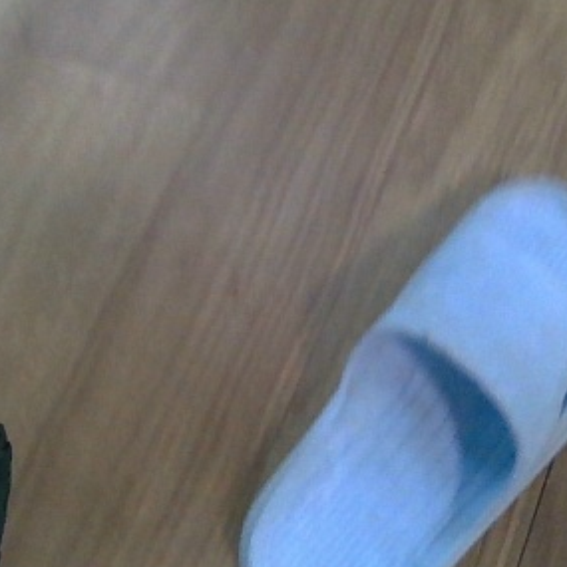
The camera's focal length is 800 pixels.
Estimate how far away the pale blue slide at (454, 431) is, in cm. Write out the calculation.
Actual span ~ 10.2 cm
Opposite edges: (356, 348), (522, 490)
Apparent span = sqrt((522 - 356)**2 + (490 - 348)**2) = 218 px
Distance = focal length * actual span / apparent span = 800 * 10.2 / 218 = 37.4 cm
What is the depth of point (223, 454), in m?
0.419
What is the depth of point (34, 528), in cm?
41.7
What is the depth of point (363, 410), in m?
0.388
